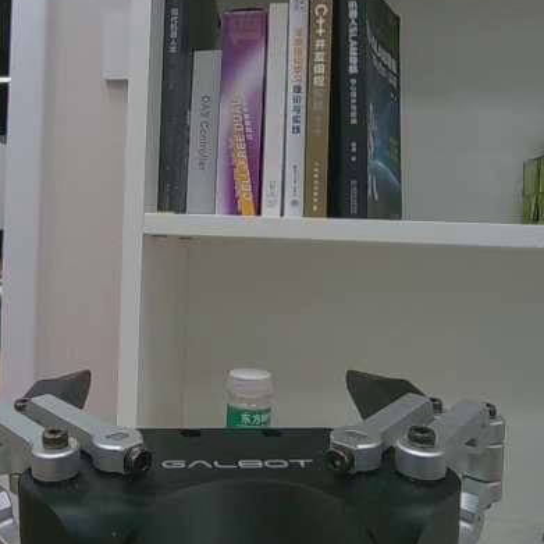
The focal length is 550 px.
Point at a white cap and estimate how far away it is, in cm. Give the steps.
Position in the image: (252, 383)
Edges: (228, 382), (272, 382)
Apparent size = 272 - 228 = 44 px
Physical size: about 3.8 cm
Depth = focal length * physical size / apparent size = 550 * 3.8 / 44 = 47.5 cm
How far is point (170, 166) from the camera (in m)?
0.53
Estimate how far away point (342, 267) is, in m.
0.68
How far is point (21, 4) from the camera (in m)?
0.72
